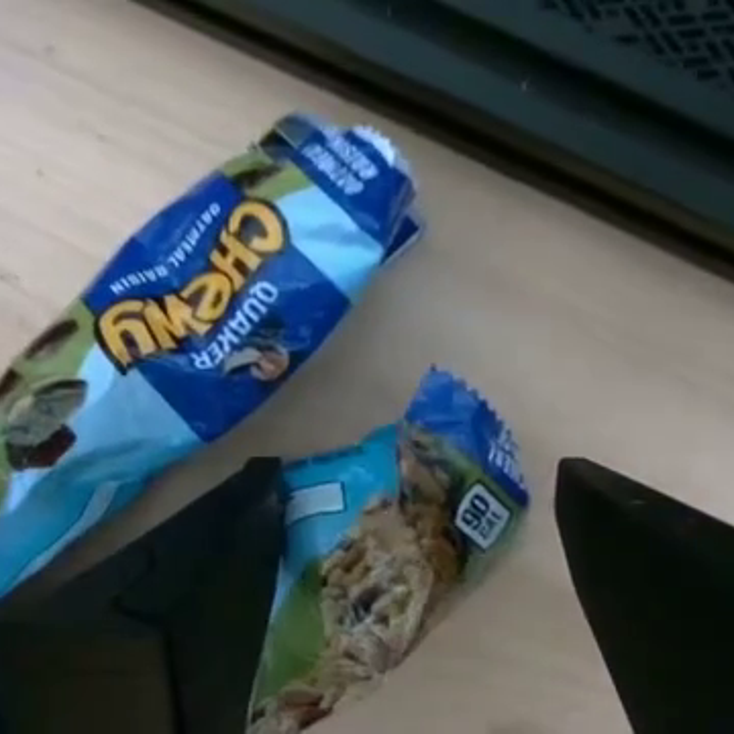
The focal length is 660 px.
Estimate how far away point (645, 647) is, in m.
0.079
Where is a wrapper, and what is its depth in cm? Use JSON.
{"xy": [217, 298], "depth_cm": 9.3}
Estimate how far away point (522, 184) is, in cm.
12.0
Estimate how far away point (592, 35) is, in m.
0.101
